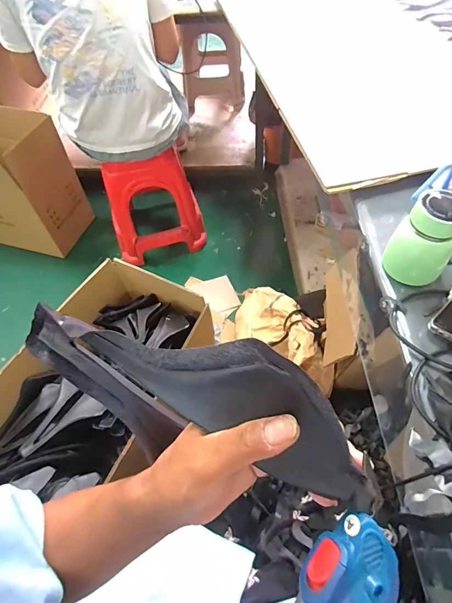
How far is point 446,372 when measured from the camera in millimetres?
444

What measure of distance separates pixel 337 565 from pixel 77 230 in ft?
6.57

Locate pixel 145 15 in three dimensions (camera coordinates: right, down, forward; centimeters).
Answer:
(-22.9, -81.4, 101.3)

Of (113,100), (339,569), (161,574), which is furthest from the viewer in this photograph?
(113,100)

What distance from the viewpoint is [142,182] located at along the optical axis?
1.43 metres

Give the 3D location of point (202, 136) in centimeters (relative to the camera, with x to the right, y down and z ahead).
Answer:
(-14.4, -99.7, 215.3)

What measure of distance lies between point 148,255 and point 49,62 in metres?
0.83

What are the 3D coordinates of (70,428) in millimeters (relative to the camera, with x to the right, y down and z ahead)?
(-334, 271, 764)

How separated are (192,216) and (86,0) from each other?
33.03 inches

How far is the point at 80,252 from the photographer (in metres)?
1.91

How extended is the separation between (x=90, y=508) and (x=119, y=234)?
150.1 cm

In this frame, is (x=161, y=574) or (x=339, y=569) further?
(x=161, y=574)

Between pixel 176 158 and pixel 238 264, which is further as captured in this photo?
pixel 238 264

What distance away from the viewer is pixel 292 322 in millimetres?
1059

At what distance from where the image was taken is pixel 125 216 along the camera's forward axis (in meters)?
1.54

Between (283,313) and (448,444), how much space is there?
74.7cm

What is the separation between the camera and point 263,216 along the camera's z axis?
1954 millimetres

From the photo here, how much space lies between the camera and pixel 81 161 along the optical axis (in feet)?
6.42

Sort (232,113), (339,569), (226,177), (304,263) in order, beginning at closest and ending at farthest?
(339,569) < (304,263) < (226,177) < (232,113)

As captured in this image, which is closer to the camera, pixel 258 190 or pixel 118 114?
pixel 118 114

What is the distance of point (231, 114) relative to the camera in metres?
2.30

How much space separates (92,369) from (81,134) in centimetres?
121.8

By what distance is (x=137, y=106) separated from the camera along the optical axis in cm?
114.1
